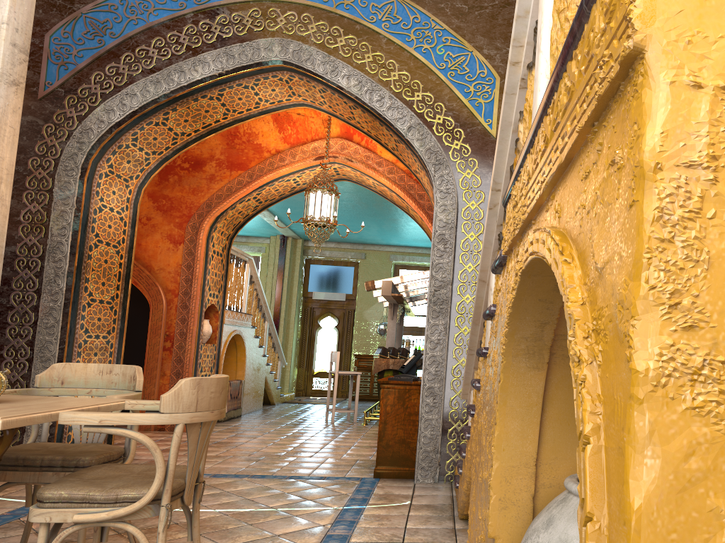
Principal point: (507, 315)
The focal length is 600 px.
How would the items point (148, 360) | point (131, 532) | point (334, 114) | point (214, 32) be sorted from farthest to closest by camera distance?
point (148, 360), point (334, 114), point (214, 32), point (131, 532)

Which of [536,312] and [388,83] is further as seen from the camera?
[388,83]

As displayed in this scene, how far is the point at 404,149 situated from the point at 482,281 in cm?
345

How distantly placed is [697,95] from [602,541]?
600 millimetres

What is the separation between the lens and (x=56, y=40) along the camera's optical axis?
6.26 m

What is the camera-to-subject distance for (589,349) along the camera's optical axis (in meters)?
0.94

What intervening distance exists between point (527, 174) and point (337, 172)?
924 cm

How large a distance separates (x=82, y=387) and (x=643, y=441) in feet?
14.4

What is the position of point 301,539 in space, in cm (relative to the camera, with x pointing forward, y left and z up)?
(421, 141, -157)

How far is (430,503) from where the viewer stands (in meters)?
5.42

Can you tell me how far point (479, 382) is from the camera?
3471mm

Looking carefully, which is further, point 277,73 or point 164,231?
point 164,231

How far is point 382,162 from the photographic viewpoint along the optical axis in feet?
31.8

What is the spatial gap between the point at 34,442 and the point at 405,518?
2.55 m

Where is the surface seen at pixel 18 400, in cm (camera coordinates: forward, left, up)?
(304, 246, -43)

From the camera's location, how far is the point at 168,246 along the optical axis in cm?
930

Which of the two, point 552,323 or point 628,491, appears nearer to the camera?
point 628,491

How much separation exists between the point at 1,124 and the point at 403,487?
14.3 ft

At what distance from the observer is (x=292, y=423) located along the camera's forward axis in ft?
35.3

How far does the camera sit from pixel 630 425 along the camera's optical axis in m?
0.76

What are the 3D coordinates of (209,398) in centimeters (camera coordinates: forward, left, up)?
(292, 144, -41)

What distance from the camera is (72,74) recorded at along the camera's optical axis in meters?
6.23

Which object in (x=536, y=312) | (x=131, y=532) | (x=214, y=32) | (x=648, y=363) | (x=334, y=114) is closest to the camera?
(x=648, y=363)
